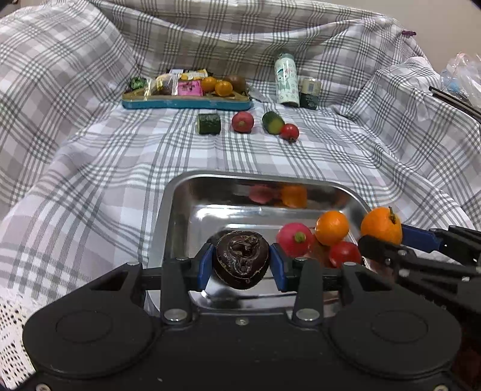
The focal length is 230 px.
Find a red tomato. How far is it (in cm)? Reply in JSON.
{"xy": [243, 121], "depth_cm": 37.5}
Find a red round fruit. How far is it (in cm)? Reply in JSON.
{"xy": [294, 238], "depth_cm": 20.6}
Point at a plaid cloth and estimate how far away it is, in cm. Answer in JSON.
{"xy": [87, 167], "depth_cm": 24.4}
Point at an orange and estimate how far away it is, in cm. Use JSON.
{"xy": [333, 224], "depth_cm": 23.2}
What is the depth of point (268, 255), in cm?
14.4
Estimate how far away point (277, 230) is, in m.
0.261
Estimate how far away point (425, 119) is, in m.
0.348
